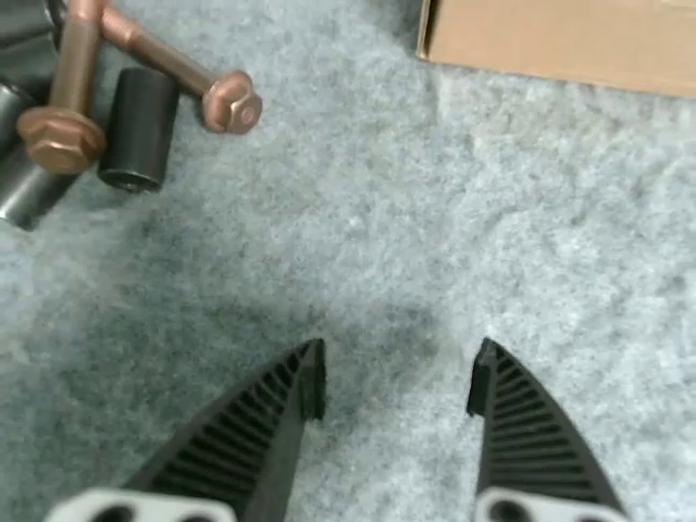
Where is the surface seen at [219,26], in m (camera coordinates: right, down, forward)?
(-0.046, -0.077, 0.161)

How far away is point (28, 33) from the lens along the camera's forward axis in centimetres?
14.7

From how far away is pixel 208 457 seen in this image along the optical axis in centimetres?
8.5

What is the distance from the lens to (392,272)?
14.4 cm

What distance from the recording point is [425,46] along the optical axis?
0.154 meters

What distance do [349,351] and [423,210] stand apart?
0.048 m

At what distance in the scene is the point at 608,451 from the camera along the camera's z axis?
0.442 feet

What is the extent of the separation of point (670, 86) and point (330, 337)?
0.131 metres

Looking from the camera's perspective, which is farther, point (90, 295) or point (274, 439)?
point (90, 295)

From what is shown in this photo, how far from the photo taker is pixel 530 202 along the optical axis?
149 millimetres

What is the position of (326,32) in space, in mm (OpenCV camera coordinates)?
(-11, -75, 162)

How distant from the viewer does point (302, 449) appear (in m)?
0.134

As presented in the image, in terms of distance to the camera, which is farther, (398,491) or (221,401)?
(398,491)

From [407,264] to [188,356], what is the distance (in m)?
0.068

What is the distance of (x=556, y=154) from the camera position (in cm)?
15.3

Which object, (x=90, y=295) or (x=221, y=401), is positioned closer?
(x=221, y=401)

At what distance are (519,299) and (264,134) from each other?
0.092 m
